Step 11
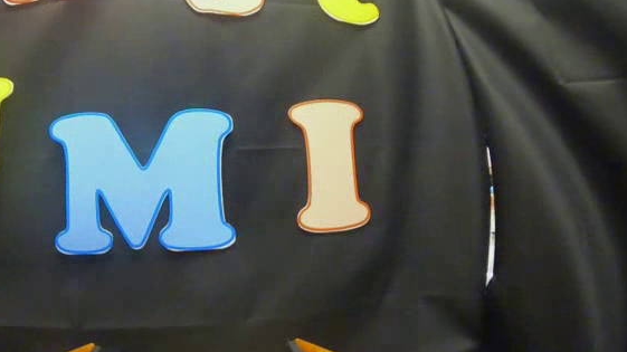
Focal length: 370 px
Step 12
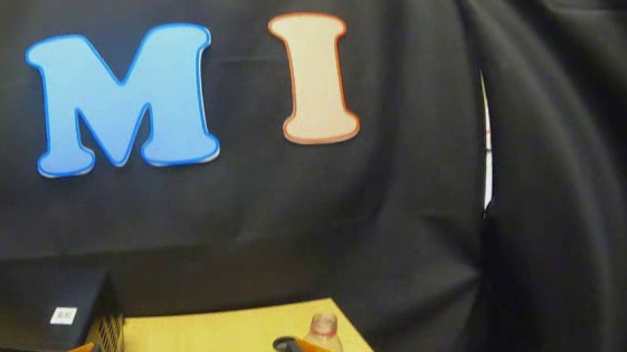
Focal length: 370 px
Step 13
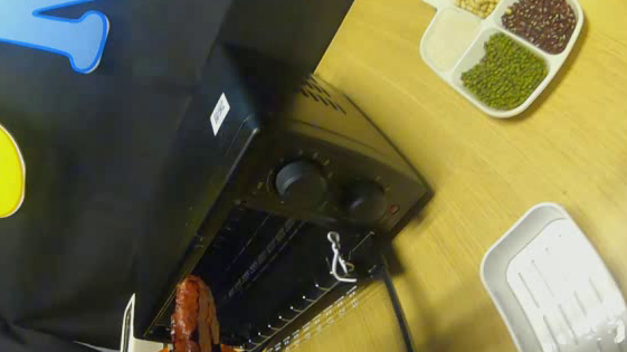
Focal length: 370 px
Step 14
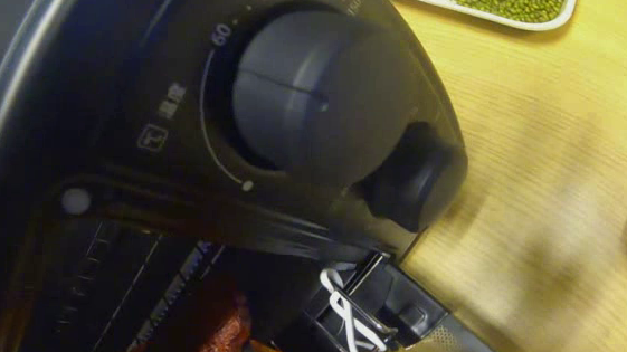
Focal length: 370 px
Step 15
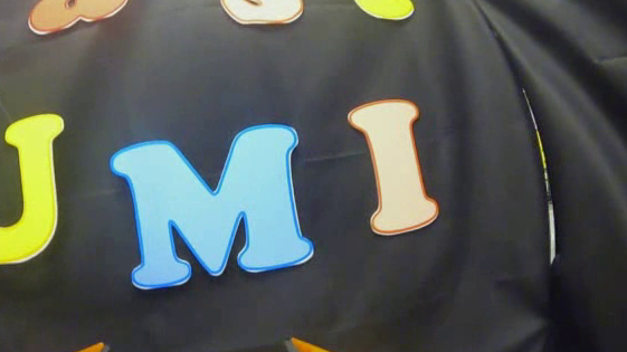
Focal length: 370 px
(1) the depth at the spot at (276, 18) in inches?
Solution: Approximately 28.2 inches
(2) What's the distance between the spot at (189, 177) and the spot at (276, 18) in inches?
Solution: Approximately 17.1 inches
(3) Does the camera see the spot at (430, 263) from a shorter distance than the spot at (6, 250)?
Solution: No
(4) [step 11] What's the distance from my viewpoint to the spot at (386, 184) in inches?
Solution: Approximately 32.0 inches
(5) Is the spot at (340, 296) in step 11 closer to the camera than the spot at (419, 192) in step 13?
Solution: No
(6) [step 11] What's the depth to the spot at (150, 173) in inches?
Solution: Approximately 23.9 inches
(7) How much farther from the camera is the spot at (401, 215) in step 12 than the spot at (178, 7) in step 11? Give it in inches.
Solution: 5.9 inches
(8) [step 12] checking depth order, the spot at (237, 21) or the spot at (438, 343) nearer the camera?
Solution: The spot at (237, 21)
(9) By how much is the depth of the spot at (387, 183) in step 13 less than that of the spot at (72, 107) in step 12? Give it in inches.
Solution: 8.9 inches
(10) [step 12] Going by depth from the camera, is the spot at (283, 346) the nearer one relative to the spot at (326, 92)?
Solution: Yes
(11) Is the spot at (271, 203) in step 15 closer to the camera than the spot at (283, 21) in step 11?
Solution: Yes
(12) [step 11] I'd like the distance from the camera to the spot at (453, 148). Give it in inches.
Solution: Approximately 33.4 inches
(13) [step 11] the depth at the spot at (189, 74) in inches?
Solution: Approximately 25.8 inches
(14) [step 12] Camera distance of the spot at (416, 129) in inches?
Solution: Approximately 31.3 inches
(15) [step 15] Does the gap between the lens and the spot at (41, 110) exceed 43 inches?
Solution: No
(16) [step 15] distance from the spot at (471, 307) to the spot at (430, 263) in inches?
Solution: Approximately 7.5 inches
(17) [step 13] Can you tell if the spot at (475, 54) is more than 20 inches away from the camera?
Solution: No
